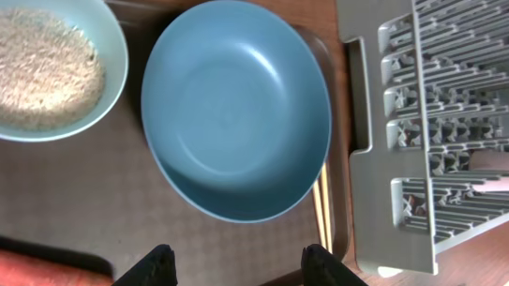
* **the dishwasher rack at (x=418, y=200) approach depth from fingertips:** 22.7 centimetres
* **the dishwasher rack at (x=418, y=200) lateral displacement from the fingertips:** right 21.6 centimetres
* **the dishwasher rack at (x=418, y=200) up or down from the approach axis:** down
